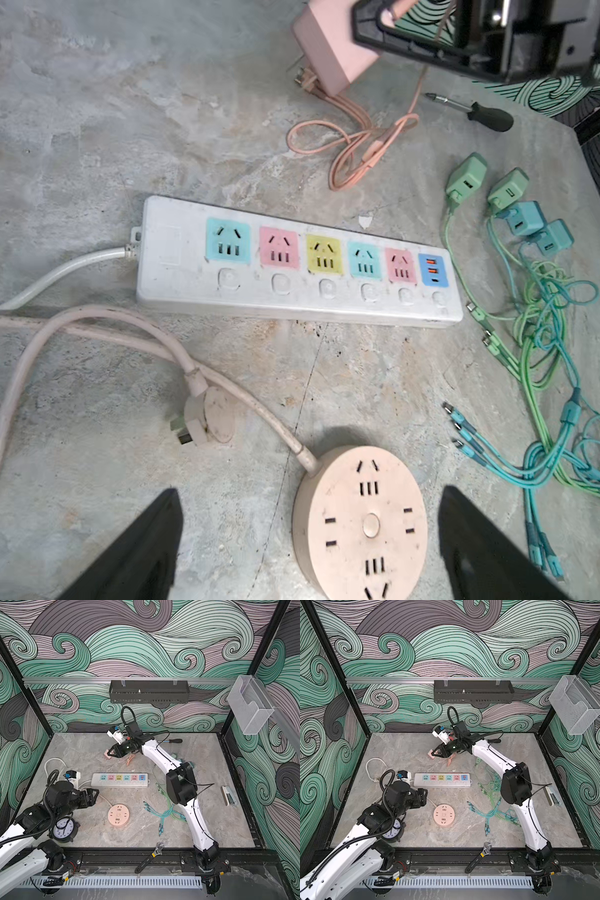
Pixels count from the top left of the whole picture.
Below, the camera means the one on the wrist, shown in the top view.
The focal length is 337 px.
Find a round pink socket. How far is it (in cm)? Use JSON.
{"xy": [360, 521], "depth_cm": 23.9}
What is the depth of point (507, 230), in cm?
48.0
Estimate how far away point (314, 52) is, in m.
0.187
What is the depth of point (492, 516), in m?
0.320
